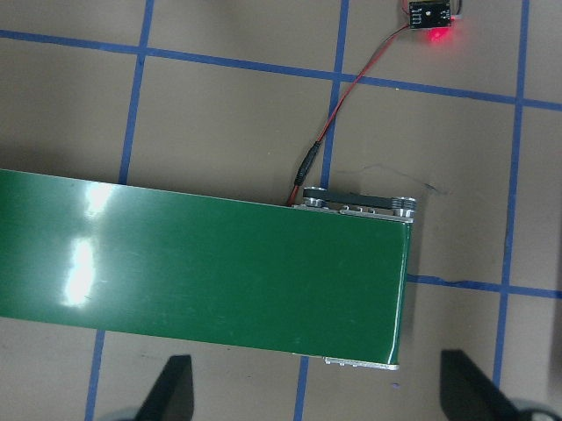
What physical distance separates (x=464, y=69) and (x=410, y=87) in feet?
0.239

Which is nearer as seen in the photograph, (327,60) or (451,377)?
(451,377)

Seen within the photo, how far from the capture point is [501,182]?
507 mm

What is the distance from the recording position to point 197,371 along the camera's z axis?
0.481 metres

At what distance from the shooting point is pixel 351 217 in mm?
432

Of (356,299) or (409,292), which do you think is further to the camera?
(409,292)

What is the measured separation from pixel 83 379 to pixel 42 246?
171 millimetres

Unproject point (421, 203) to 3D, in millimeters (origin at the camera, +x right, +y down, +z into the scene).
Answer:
(170, -7, 502)

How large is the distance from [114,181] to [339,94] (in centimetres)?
29.1

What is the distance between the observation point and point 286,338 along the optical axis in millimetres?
424

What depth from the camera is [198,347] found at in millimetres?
482

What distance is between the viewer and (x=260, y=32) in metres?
0.499

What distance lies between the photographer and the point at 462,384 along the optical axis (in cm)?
12.8

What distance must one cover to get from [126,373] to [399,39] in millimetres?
524

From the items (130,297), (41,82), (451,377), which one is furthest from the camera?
(41,82)

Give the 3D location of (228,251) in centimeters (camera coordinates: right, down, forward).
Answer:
(-5.9, 4.3, 42.6)

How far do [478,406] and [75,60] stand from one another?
536mm

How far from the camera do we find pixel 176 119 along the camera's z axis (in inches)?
19.29

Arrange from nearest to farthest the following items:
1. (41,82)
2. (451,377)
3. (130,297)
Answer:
(451,377) → (130,297) → (41,82)

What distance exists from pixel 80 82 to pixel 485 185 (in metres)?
0.510

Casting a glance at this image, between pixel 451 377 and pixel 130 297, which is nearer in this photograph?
pixel 451 377

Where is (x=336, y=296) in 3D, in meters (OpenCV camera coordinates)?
(0.055, 0.091, 0.428)

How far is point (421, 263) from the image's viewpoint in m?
0.499
